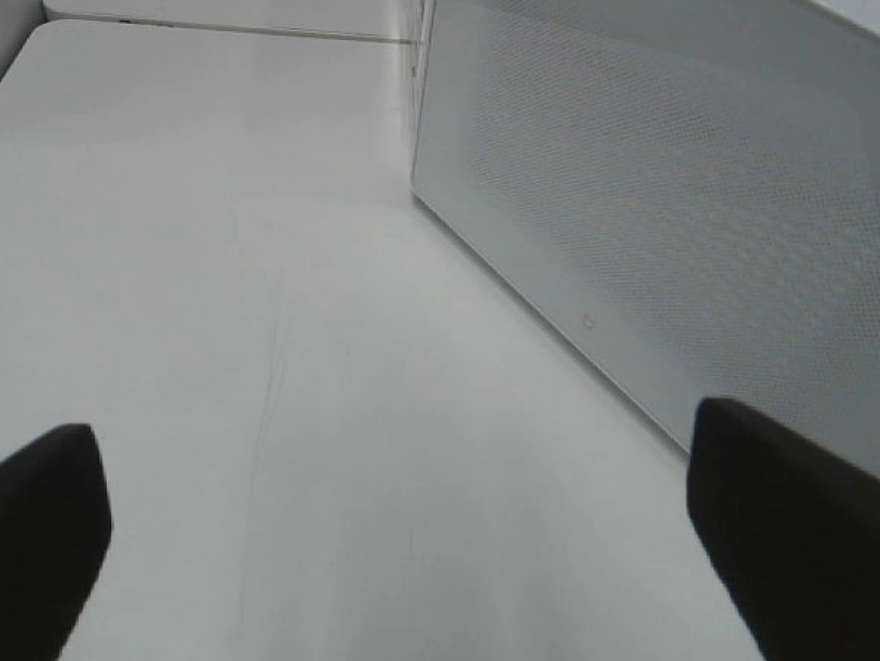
Horizontally, the white microwave located at (650, 131) is offset from the gripper to the right.
The gripper's vertical error to the white microwave located at (650, 131), expressed in its own frame, is 1.4 cm up.
Measured from the camera, the white microwave located at (650, 131) is 36.0 cm away.
